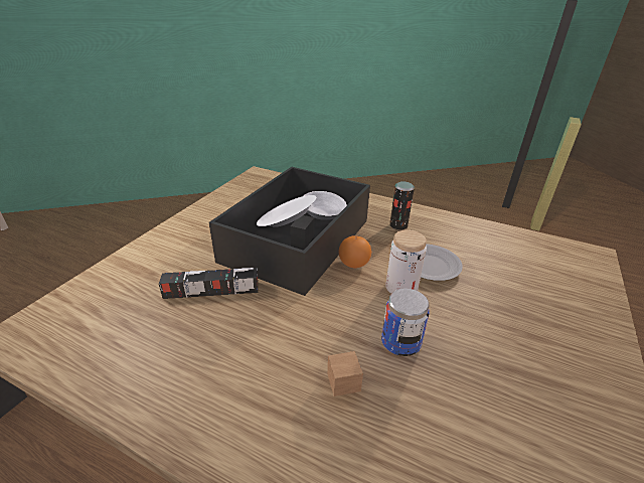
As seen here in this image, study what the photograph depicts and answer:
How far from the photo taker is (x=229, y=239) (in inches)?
36.44

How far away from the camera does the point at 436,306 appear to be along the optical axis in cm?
88.2

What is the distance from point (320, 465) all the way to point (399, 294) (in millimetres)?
319

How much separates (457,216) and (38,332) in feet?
3.634

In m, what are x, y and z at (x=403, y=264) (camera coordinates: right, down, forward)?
(0.174, 0.049, 0.847)

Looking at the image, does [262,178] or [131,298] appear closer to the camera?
[131,298]

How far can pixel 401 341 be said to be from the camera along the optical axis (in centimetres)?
73.6

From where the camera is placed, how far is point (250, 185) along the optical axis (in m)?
1.365

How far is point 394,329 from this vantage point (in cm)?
72.9

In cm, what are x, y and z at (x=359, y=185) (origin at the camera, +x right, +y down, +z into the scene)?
(10.8, -15.9, 112.3)

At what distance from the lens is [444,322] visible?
841 millimetres

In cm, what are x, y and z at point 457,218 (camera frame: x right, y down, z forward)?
(41.5, -6.9, 120.7)

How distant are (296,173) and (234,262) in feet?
1.254

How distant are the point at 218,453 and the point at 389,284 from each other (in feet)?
1.600

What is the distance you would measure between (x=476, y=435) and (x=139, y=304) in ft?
2.338

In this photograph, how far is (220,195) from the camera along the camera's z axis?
51.12 inches

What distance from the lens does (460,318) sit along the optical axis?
33.55 inches

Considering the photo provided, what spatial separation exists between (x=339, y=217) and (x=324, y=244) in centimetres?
8.5

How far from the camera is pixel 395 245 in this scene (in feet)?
2.769

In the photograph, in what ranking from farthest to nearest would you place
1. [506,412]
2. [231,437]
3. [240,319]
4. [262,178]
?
[262,178] > [240,319] > [506,412] > [231,437]

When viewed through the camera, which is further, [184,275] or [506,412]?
[184,275]

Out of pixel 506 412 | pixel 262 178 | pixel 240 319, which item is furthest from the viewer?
pixel 262 178
